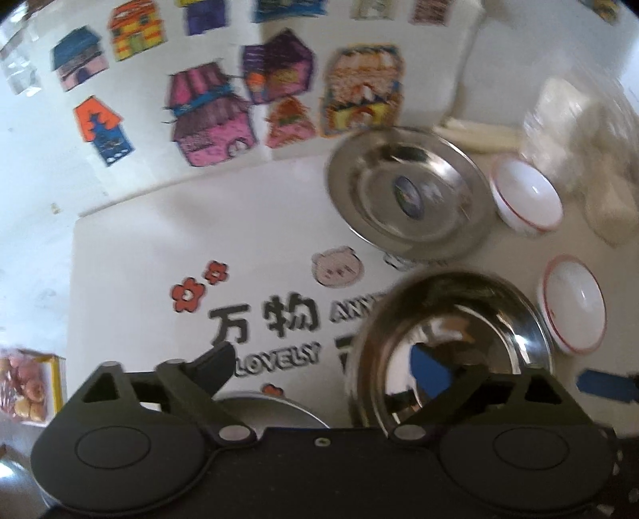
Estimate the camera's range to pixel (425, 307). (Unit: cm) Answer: about 20.6 cm
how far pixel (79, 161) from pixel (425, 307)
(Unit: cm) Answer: about 34.5 cm
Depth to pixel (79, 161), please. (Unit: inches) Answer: about 8.2 in
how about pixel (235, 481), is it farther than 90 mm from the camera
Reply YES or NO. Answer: NO
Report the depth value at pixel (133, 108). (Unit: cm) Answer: about 18.9 cm
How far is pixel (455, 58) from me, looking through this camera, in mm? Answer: about 214 mm
